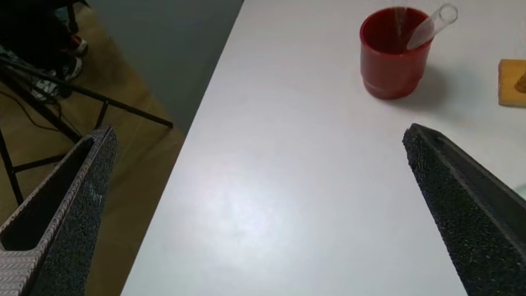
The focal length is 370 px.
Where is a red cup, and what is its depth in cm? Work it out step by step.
Position in the image: (391, 65)
Opposite edges: (394, 7), (397, 98)
Size in the image = √((397 - 394)² + (98 - 7)²) = 91 px
Physical size ≈ 11.0 cm
Depth = focal length × physical size / size in the image = 370 × 11.0 / 91 = 44.7 cm
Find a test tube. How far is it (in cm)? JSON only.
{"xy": [422, 33], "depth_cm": 42.4}
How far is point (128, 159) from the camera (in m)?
1.577
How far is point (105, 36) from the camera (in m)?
2.179
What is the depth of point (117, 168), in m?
1.567
